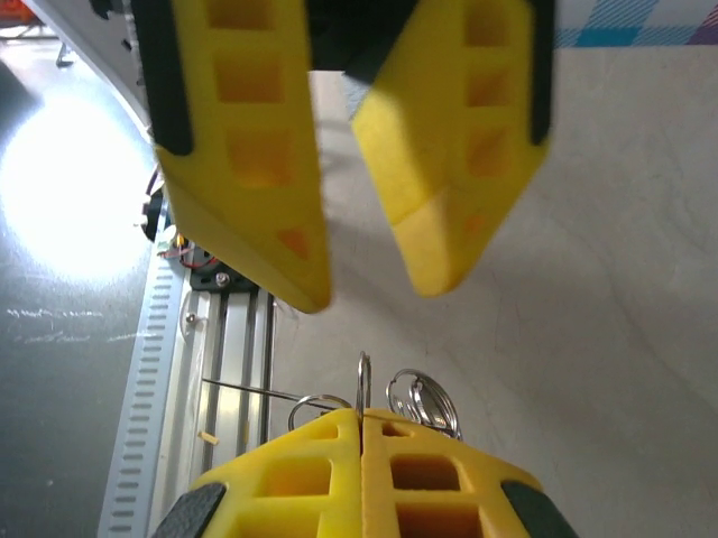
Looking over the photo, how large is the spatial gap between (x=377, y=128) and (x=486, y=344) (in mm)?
357

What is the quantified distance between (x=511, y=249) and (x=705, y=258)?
20.9cm

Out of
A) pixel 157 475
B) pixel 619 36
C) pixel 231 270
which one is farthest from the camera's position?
pixel 619 36

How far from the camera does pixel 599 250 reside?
0.475m

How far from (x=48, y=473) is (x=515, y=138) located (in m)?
0.468

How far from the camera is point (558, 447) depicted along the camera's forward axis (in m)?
0.392

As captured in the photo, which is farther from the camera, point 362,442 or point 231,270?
point 231,270

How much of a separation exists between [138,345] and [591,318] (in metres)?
0.454

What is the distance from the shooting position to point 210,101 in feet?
0.222

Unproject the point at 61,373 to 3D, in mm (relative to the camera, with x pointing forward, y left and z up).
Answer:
(419, 281, -99)

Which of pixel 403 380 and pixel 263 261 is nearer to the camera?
pixel 263 261

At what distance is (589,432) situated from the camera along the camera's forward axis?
397mm

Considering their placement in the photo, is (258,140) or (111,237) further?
(111,237)

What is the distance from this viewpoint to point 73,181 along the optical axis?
20.43 inches

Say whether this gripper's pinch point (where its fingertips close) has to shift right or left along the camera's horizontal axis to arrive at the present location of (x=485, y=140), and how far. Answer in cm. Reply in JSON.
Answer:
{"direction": "right", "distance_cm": 2.5}

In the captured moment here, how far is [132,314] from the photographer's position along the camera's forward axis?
447 mm

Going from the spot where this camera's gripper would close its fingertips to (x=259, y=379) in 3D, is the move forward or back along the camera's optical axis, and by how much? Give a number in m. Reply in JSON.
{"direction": "forward", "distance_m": 0.326}

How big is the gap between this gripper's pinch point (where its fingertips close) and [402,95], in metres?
0.076

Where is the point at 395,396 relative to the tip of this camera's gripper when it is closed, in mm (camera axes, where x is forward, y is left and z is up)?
(317, -37, -82)

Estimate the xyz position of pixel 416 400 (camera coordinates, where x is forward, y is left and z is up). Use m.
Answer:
(0.406, -0.058, -0.120)

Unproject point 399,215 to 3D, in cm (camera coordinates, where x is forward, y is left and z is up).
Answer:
(10.7, -1.1, 1.3)

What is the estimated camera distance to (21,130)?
0.549m

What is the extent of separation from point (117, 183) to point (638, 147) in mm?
632

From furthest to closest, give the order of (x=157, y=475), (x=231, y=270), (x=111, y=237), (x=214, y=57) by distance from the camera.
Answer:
(x=111, y=237), (x=231, y=270), (x=157, y=475), (x=214, y=57)

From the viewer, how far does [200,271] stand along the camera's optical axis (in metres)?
0.458

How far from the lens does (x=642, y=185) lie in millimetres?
511

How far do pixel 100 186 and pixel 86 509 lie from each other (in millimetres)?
343
